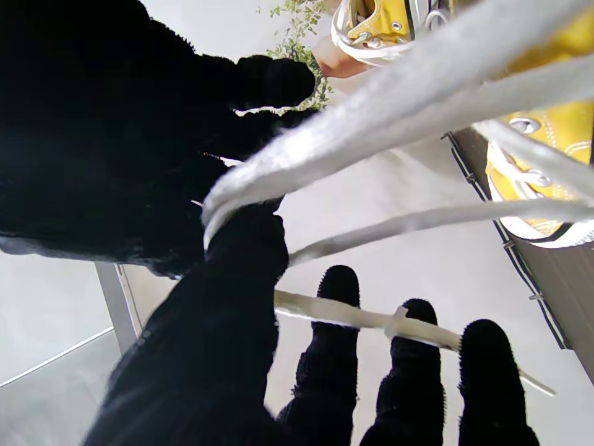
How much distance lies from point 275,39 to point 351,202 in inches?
11.13

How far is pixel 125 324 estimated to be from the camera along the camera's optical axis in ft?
1.742

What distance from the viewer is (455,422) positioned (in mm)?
406

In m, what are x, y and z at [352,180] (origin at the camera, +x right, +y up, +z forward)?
(0.079, 0.059, 0.481)

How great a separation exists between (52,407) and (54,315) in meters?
0.153

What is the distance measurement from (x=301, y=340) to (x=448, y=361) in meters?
0.198

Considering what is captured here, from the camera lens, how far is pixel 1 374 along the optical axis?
0.598 meters

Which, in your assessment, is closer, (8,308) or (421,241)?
(421,241)

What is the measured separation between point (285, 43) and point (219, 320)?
555 mm

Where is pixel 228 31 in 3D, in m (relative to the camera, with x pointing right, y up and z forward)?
(-0.107, 0.301, 0.553)

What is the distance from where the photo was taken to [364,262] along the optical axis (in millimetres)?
456

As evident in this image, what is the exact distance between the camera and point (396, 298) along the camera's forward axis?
43.9 centimetres

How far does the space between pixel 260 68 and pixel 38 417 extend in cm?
71.9

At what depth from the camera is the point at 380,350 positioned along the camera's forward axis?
0.444m

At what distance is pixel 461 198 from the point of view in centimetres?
44.4

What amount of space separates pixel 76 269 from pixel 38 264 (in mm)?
87

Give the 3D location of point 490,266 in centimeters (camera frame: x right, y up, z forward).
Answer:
(25.0, -5.6, 42.2)

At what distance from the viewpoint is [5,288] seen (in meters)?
0.617

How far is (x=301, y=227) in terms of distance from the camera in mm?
486
